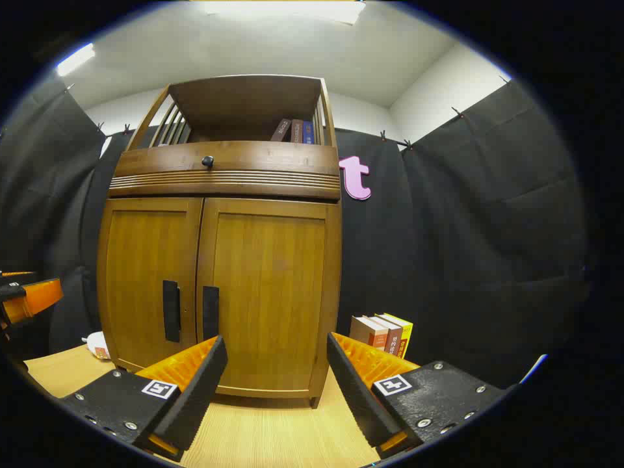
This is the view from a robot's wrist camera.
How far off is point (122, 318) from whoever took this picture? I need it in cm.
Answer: 29.8
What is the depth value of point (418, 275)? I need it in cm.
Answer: 107.7
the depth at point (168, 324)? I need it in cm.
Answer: 29.9
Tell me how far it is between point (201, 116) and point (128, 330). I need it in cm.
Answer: 103.0
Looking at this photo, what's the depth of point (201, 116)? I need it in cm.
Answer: 74.4
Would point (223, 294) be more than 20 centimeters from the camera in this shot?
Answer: yes
